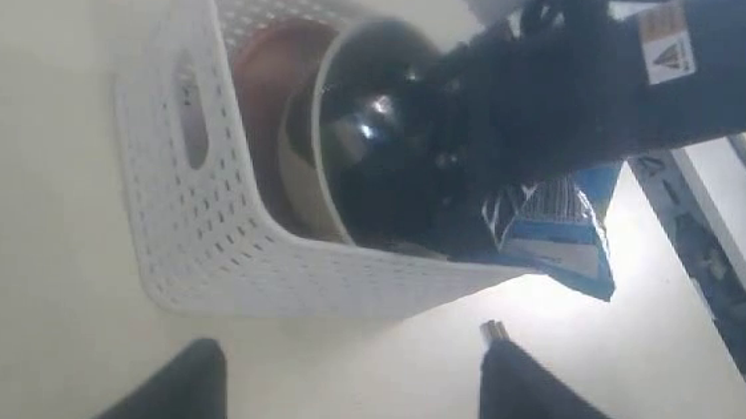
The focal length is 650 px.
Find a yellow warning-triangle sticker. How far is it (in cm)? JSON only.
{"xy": [673, 49], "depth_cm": 22.2}
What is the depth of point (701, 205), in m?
1.254
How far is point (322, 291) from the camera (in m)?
0.292
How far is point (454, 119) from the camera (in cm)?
27.6
